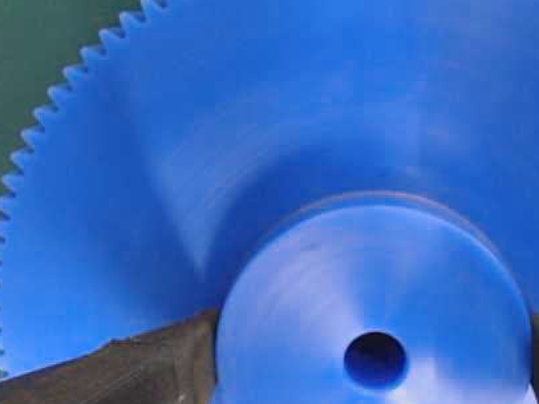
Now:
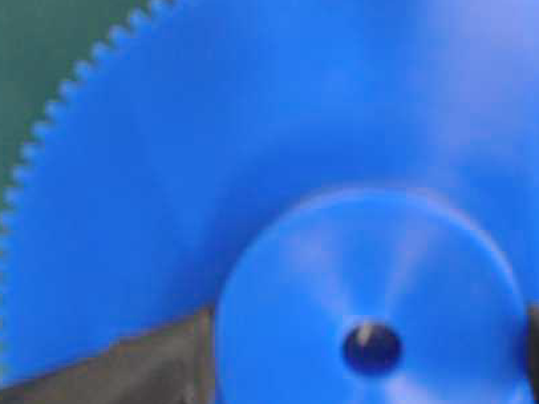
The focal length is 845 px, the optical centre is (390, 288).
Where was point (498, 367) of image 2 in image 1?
moved
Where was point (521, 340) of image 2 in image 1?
moved
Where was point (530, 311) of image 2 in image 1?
moved
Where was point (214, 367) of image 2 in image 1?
moved
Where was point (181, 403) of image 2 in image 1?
on the gripper
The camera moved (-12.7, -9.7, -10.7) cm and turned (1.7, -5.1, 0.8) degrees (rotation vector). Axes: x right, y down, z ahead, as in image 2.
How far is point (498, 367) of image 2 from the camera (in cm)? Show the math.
Same point in image 1: it moved, so can't triangulate
Estimated depth ≈ 16.7 cm
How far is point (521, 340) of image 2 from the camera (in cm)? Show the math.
Same point in image 1: it moved, so can't triangulate
Estimated depth ≈ 16.3 cm
